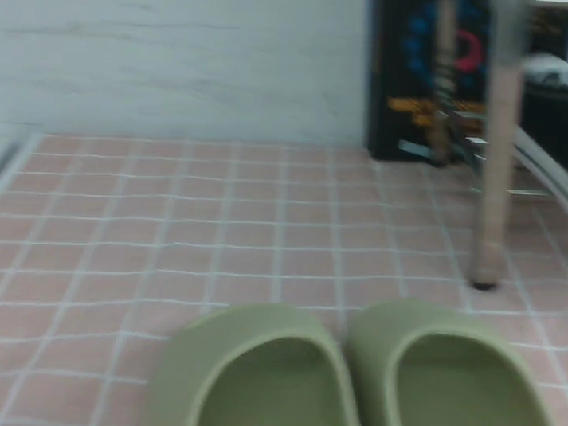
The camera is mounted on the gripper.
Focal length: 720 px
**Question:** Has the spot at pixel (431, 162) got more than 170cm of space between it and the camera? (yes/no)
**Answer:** No

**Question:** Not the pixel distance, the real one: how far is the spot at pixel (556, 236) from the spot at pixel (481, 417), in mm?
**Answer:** 278mm

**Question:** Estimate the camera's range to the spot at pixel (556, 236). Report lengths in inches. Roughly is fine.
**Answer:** 24in

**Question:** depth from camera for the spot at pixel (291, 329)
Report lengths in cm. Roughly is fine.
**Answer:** 37cm

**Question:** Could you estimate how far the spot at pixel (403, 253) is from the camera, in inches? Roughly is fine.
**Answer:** 23in

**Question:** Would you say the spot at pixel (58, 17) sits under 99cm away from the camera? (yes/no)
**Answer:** Yes

